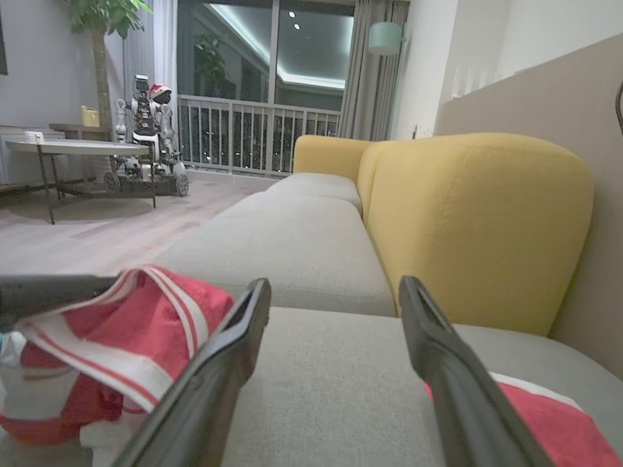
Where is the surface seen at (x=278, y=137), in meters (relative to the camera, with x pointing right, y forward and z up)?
(-0.403, 4.128, 1.186)

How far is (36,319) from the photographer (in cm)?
21.1

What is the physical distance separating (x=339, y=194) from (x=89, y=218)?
166.5cm

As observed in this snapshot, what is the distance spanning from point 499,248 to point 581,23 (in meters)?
1.11

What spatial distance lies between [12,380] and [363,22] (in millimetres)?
4158

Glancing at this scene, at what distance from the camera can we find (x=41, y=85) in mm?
2812

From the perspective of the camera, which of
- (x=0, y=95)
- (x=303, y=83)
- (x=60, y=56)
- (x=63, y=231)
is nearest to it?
(x=63, y=231)

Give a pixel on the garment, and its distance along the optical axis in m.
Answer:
(128, 325), 0.219 m

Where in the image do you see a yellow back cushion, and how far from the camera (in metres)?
(471, 220), 0.567 metres

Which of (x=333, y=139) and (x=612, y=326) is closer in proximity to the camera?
(x=612, y=326)

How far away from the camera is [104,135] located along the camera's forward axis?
120.68 inches

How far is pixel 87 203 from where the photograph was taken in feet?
8.38

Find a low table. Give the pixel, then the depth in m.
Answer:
(76, 150), 2.031 m

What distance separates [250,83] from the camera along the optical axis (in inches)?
160.15

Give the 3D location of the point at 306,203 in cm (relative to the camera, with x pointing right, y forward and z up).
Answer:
(-1.9, 136.7, 12.3)

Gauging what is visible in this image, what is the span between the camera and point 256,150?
419.3cm

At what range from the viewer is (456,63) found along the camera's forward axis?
1.72 m

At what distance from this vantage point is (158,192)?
2955mm

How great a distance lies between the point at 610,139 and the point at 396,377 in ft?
2.02

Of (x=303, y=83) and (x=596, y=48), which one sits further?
(x=303, y=83)
